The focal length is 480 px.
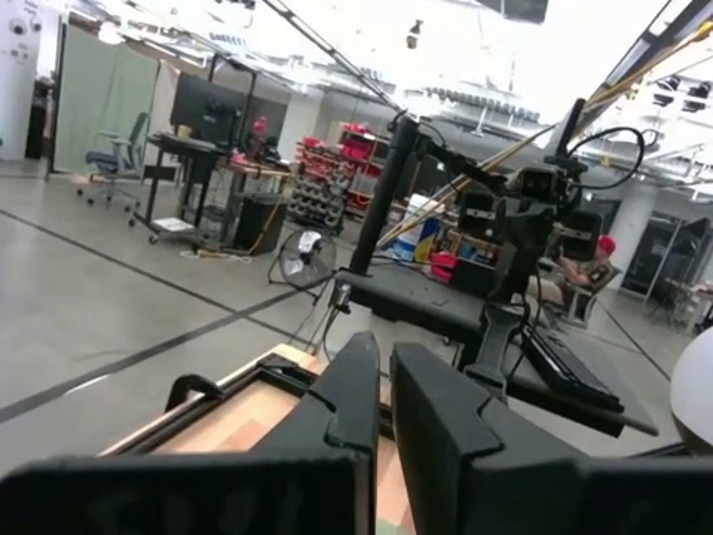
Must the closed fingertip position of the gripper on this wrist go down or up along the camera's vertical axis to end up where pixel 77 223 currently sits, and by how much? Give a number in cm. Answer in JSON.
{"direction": "up", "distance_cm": 33.6}

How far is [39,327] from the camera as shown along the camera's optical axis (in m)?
2.097

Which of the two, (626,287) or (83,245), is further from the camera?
(626,287)

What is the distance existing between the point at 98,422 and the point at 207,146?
2.976 m

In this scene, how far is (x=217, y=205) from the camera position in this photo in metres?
4.553

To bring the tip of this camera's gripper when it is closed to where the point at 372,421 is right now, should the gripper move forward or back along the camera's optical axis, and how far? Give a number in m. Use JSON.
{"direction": "back", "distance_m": 0.044}

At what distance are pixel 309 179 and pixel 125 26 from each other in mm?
2613

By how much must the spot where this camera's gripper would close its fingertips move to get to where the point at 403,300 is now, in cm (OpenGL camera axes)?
(10.6, -6.2, -107.6)

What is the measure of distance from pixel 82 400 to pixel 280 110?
3.954 meters

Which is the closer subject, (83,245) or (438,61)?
(83,245)

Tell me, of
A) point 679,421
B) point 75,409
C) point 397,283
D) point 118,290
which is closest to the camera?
point 679,421

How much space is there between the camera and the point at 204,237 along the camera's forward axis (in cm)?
387.1

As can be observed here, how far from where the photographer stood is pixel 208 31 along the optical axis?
4.940 meters

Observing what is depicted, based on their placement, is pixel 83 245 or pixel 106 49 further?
pixel 106 49

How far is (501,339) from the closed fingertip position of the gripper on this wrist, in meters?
0.672

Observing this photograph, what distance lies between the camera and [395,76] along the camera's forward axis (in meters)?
4.833

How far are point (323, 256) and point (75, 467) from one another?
4124 mm

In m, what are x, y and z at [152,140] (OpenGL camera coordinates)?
(-1.730, 1.074, -4.027)

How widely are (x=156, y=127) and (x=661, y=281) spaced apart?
5.052 metres

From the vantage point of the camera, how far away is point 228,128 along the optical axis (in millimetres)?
4456

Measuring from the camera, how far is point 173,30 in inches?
193.93

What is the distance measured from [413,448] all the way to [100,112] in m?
5.075

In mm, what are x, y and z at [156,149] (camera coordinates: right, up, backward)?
(-1807, 1067, -4303)

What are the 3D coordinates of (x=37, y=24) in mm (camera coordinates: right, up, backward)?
(-2891, 2203, -4274)

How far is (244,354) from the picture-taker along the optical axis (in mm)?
2352

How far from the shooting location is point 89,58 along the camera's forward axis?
4.190m

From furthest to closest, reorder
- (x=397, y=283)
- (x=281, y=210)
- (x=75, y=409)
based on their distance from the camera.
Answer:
(x=281, y=210), (x=75, y=409), (x=397, y=283)
